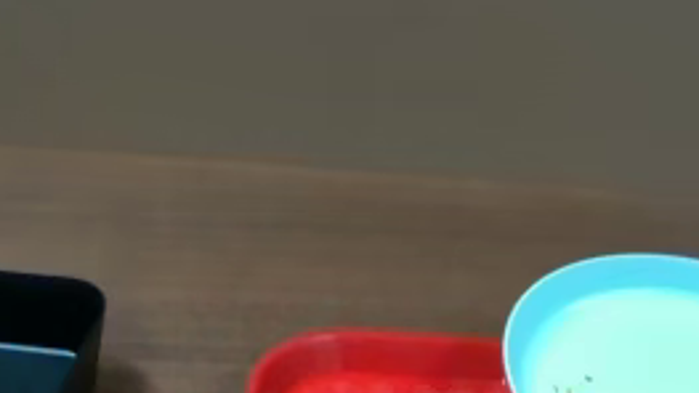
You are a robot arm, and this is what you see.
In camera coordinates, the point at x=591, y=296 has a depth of 42.9 cm.
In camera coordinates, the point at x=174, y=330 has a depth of 42.5 cm.
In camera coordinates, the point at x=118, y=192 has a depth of 56.0 cm.
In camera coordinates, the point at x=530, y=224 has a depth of 56.8 cm.
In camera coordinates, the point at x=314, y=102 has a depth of 60.4 cm.
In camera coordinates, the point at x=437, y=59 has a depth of 59.2 cm.
